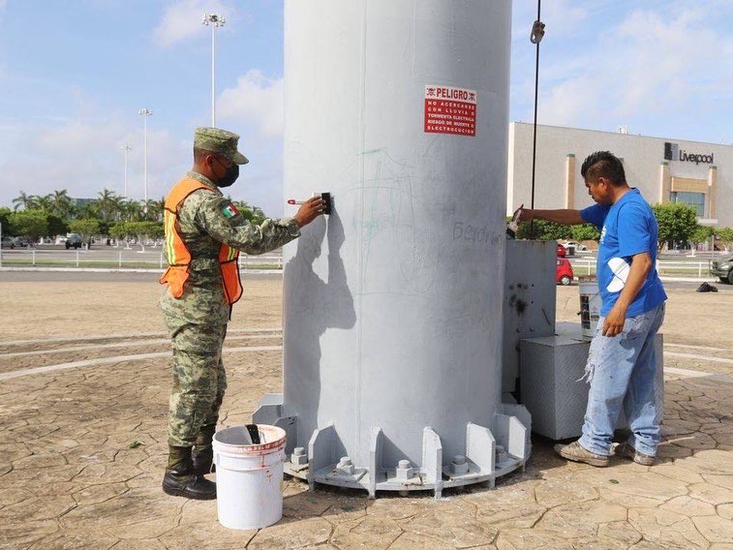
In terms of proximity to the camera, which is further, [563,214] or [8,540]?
[563,214]

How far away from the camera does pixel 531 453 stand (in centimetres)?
408

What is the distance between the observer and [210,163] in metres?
3.45

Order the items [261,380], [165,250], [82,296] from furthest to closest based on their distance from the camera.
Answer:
1. [82,296]
2. [261,380]
3. [165,250]

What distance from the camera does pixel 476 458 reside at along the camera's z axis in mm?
3514

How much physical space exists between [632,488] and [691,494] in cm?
32

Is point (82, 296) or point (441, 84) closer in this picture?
point (441, 84)

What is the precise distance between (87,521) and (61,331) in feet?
24.3

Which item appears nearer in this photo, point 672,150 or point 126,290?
point 126,290

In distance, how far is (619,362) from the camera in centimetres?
381

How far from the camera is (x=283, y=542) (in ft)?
9.33

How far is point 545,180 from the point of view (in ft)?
229

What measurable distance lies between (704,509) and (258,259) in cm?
3333

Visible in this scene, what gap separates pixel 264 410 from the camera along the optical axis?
3.75m

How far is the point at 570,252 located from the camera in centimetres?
5006

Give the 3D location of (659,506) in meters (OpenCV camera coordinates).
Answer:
(1.62, 1.28, 3.28)

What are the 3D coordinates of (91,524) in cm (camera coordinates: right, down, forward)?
(-141, 128, 307)

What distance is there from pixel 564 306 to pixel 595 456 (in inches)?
424

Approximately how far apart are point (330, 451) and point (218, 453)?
0.76 metres

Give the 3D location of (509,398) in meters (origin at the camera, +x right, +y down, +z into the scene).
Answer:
(1.03, 0.88, 4.26)

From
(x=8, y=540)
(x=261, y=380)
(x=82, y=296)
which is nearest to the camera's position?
(x=8, y=540)

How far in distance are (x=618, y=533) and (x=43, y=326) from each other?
32.2 ft

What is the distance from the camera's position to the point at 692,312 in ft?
45.4
